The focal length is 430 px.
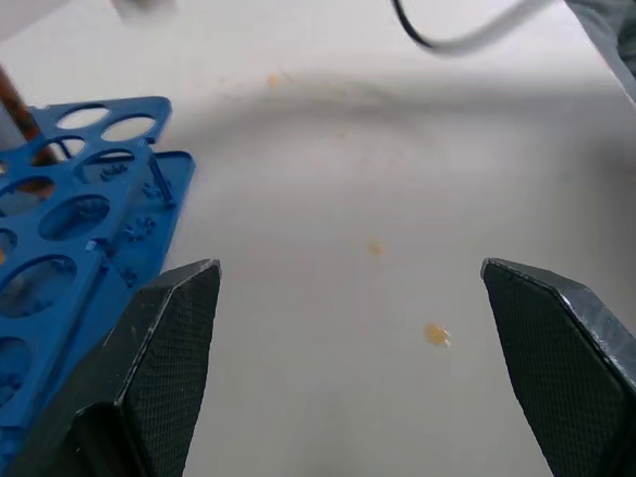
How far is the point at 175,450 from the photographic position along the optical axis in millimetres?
71

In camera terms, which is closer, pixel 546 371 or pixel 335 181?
pixel 546 371

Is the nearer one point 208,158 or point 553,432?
point 553,432

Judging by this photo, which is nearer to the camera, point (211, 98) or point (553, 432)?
point (553, 432)

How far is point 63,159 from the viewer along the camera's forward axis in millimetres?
228

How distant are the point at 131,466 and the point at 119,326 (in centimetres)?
2.1

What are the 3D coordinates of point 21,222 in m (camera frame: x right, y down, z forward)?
(-0.120, -0.006, 0.171)

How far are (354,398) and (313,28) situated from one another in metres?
0.369

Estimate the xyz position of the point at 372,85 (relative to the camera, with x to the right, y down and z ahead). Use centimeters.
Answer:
(4.0, -11.3, 31.8)

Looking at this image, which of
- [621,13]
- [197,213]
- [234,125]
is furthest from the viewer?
[621,13]

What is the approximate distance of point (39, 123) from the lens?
23.2cm

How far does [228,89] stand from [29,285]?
22.6cm

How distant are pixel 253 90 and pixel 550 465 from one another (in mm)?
311

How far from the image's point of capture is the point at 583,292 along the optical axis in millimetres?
75

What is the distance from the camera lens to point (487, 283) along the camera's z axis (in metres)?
0.101

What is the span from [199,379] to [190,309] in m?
0.015

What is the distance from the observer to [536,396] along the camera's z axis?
80mm

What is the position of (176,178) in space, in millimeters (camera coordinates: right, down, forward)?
(-83, -36, 252)

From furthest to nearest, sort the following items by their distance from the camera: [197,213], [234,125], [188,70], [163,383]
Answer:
[188,70] > [234,125] > [197,213] > [163,383]

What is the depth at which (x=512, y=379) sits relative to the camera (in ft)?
0.295

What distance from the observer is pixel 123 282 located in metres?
0.165

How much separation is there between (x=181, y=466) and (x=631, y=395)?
7.0cm

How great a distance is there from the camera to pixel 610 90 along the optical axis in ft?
0.931
